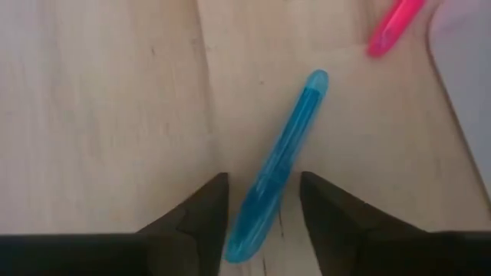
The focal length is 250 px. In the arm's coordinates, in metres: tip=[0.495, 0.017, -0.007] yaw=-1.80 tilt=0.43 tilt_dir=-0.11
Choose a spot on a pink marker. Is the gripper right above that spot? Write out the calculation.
Pink marker: at (393, 28)
Spot straight below the gripper: (267, 181)
Error right in the image ≈ 0.054 m
Error up in the image ≈ 0.066 m
Image right, in the arm's axes = (cos(yaw), sin(yaw)) = (cos(-1.80), sin(-1.80)) = (-0.227, -0.974)
Image up, in the arm's axes = (-sin(yaw), cos(yaw)) = (0.974, -0.227)
Move = error right × image right + error up × image up = 0.054 × (-0.227, -0.974) + 0.066 × (0.974, -0.227) = (0.052, -0.068) m
Goal = tip + move = (0.495, 0.017) + (0.052, -0.068) = (0.547, -0.051) m
Distance to move = √(0.052² + (-0.068)²) = 0.086 m
Lined up (within 0.02 m)? 0.086 ≥ 0.02, so no
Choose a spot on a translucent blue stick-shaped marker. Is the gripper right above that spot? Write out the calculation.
Translucent blue stick-shaped marker: at (280, 162)
Spot straight below the gripper: (267, 181)
Error right in the image ≈ 0.005 m
Error up in the image ≈ 0.008 m
Image right, in the arm's axes = (cos(yaw), sin(yaw)) = (cos(-1.80), sin(-1.80)) = (-0.227, -0.974)
Image up, in the arm's axes = (-sin(yaw), cos(yaw)) = (0.974, -0.227)
Move = error right × image right + error up × image up = 0.005 × (-0.227, -0.974) + 0.008 × (0.974, -0.227) = (0.007, -0.007) m
Goal = tip + move = (0.495, 0.017) + (0.007, -0.007) = (0.502, 0.010) m
Distance to move = √(0.007² + (-0.007)²) = 0.010 m
Lined up (within 0.02 m)? 0.010 < 0.02, so yes
